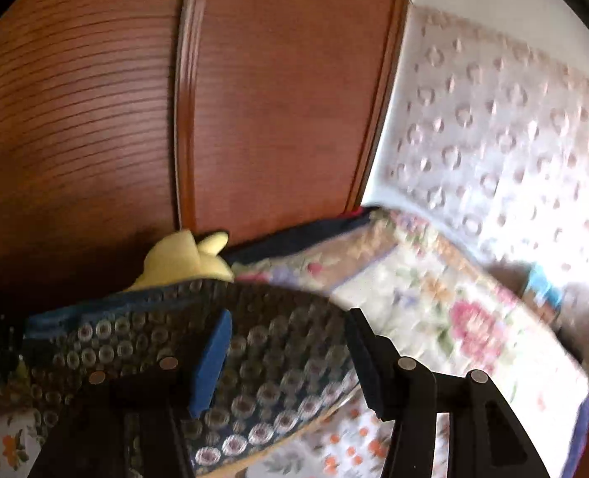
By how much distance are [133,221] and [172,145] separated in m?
0.248

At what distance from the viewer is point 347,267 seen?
2.395 ft

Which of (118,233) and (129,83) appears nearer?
(129,83)

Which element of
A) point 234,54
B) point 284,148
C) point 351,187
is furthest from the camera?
point 351,187

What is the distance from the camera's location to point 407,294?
717mm

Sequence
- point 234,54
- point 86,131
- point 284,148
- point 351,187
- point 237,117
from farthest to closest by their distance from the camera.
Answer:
point 351,187 > point 284,148 > point 237,117 > point 234,54 > point 86,131

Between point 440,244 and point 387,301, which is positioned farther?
point 440,244

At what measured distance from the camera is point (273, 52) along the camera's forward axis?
25.19 inches

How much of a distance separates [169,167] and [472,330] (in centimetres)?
103.8

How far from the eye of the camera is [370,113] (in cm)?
105.8

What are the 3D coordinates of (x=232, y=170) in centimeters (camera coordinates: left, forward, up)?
(19.7, 79.6, 22.1)

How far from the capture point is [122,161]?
55.2cm

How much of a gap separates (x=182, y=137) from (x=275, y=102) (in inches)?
12.67

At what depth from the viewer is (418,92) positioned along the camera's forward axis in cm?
108.8

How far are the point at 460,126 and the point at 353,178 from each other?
64.2 centimetres

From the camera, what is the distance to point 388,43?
2.874 feet

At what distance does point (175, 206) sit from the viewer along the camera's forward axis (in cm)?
73.1

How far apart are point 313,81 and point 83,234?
0.882 m

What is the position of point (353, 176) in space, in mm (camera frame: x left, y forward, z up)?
(-285, 1222, 305)

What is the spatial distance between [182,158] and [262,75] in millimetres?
346

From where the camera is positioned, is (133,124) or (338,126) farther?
(338,126)

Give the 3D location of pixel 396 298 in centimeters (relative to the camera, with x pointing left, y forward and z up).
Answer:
(-29.4, 69.5, -16.7)

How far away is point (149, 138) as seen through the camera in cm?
57.6
